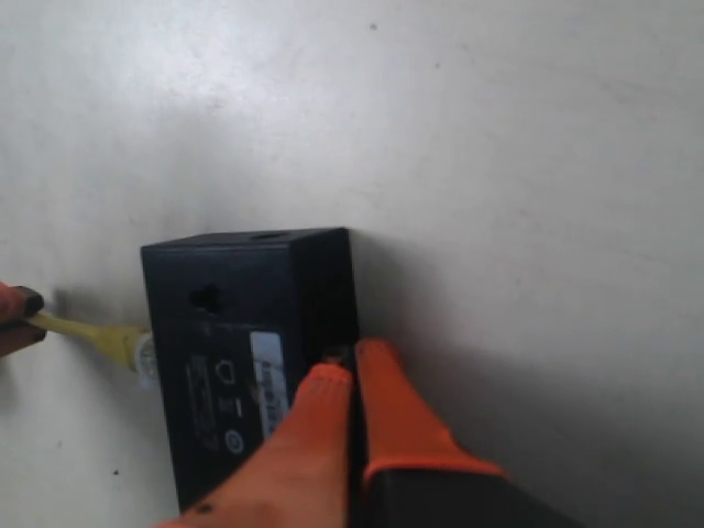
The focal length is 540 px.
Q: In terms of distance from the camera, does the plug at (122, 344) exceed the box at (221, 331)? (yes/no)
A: Yes.
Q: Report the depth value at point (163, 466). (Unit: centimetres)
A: 19.3 cm.
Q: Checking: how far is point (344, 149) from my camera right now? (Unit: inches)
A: 5.4 in.
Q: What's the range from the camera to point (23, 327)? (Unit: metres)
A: 0.200 m.
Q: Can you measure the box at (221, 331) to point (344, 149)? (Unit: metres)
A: 0.054 m.
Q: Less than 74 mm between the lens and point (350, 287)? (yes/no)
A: No.
